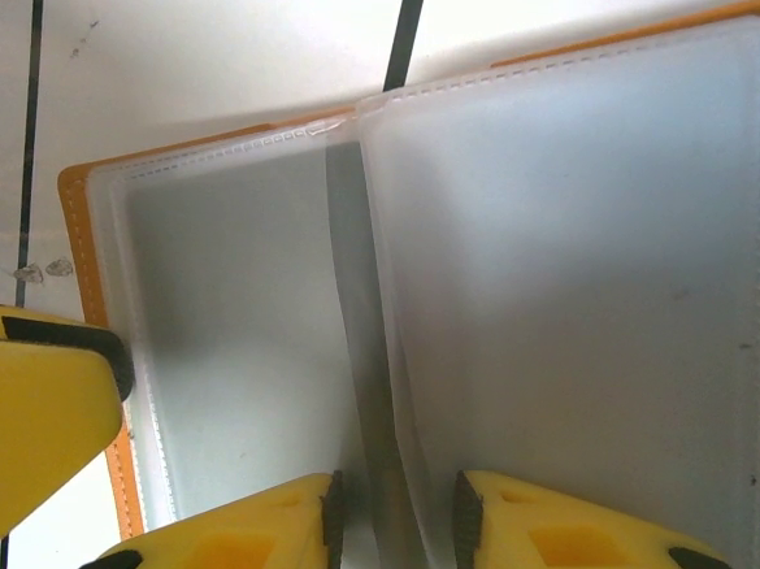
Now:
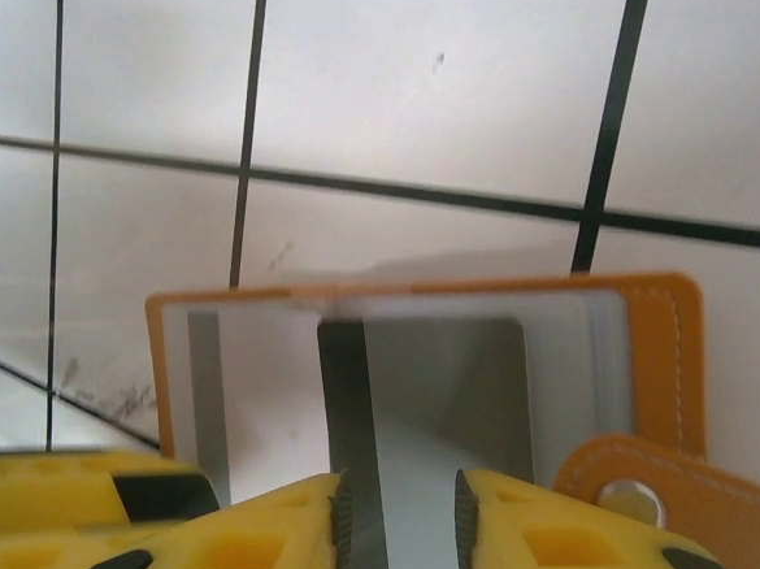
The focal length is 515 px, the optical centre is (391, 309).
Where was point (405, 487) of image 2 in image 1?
[190, 293]
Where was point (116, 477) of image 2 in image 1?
moved
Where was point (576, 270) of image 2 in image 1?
[402, 24]
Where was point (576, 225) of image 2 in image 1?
out of view
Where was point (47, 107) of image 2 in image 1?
out of view
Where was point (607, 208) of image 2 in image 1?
out of view
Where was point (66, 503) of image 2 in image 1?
out of view
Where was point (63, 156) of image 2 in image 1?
out of view
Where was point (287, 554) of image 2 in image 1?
on the gripper
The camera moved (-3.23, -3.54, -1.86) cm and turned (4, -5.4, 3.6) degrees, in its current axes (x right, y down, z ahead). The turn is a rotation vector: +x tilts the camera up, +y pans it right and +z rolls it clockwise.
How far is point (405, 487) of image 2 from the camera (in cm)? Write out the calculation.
Same point in image 1: (190, 293)
Lens distortion: small
Without the rotation = (190, 293) rotated by (-4, 5.4, -3.6) degrees = (244, 340)
Disparity in x = 244 - 405 = -161 px
Pixels from centre = 244 - 391 = -147 px
Depth = (focal length * move right - pixels from centre * move ahead) / disparity = (515 * (-3.23) - (-147) * (-1.86)) / (-161) = (-1663.45 - 273.42) / (-161) = -1936.87 / (-161) = 12.0 cm
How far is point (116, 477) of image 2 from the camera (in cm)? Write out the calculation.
Same point in image 1: it moved, so can't triangulate
Depth ~ 12.1 cm
